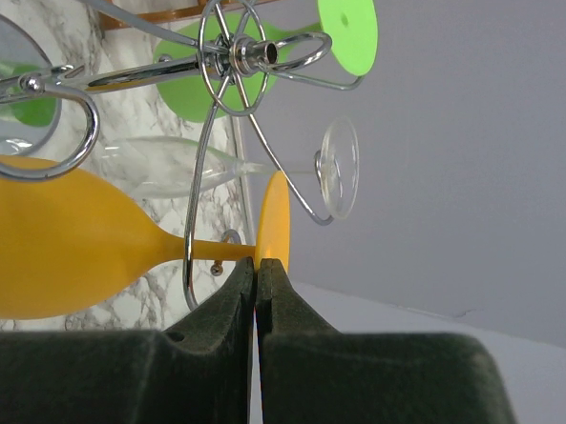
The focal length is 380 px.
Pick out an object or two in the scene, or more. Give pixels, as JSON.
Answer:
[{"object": "yellow wine glass", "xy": [54, 240]}]

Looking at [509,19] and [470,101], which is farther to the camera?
[470,101]

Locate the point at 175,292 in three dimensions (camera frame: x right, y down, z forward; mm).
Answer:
(-173, 128, 595)

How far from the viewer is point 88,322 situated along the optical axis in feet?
1.55

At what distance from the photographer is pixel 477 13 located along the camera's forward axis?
17.77 inches

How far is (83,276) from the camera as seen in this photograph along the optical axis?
0.513ft

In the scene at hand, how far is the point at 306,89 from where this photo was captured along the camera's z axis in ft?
1.96

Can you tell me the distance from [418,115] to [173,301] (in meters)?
0.46

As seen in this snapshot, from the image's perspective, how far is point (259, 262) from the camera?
137 millimetres

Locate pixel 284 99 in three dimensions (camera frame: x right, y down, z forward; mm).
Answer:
(3, -186, 624)

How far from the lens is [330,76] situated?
22.54 inches

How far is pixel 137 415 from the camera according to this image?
0.03 m

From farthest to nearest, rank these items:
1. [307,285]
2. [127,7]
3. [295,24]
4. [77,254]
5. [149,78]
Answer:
[307,285] → [295,24] → [127,7] → [149,78] → [77,254]

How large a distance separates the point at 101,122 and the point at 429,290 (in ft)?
1.78

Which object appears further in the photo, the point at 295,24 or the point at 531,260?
the point at 295,24

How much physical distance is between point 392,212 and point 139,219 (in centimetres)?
49.2

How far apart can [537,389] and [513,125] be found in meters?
0.34

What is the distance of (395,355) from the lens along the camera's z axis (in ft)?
0.11
